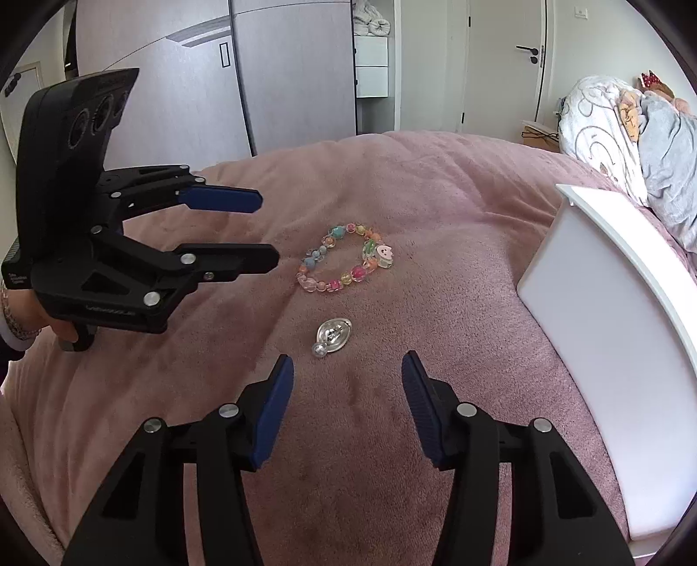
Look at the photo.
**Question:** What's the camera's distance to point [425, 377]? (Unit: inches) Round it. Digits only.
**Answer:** 4

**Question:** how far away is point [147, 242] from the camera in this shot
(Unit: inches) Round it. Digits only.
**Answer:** 9

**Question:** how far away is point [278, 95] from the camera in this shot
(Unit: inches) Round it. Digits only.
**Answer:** 42

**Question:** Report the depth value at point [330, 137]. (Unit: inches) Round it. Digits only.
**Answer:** 52

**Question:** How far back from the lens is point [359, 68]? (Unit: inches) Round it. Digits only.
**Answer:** 43

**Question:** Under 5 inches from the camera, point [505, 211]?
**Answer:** No

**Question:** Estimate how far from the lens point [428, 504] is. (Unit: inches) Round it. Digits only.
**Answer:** 4

